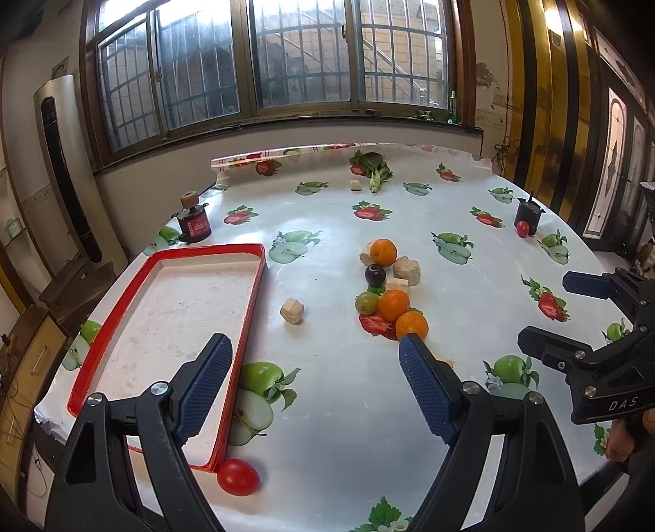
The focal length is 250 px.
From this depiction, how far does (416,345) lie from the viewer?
0.100m

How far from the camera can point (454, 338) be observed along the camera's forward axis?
0.787ft

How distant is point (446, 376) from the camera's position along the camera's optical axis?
0.077 m

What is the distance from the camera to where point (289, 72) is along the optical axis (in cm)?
120.1

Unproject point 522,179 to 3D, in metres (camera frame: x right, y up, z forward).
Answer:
(1.256, 0.536, 1.068)

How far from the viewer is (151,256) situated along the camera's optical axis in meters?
0.356

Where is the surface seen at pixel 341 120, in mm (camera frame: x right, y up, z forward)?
(147, 813, 1208)

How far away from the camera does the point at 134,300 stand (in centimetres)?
30.5

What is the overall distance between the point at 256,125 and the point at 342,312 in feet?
4.384

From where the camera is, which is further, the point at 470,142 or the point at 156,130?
the point at 156,130

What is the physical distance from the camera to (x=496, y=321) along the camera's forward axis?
24.8cm

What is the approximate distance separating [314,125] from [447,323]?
4.287ft

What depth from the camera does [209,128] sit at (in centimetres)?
132.9

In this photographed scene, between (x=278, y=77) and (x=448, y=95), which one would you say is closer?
(x=448, y=95)

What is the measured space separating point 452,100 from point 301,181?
3.972ft

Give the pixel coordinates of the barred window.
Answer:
[270, 61]

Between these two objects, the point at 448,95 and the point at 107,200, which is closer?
the point at 448,95

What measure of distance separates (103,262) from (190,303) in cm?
185.7
